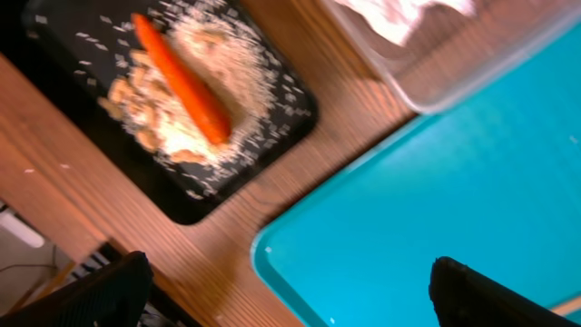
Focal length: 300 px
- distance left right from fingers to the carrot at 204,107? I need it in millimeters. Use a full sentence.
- The left/right displacement of the carrot at 204,107 relative to the tool tip is 76 mm left.
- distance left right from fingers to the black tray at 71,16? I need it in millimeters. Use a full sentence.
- The left/right displacement of the black tray at 71,16 relative to the tool tip is 207 mm left.
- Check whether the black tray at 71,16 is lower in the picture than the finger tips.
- No.
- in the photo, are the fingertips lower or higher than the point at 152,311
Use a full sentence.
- The fingertips are higher in the photo.
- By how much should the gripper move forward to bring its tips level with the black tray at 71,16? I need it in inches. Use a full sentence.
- The approach depth from the fingertips to the black tray at 71,16 is about 9.3 in.
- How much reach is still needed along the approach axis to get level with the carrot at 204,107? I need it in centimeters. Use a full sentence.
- The approach depth from the fingertips to the carrot at 204,107 is about 18.4 cm.
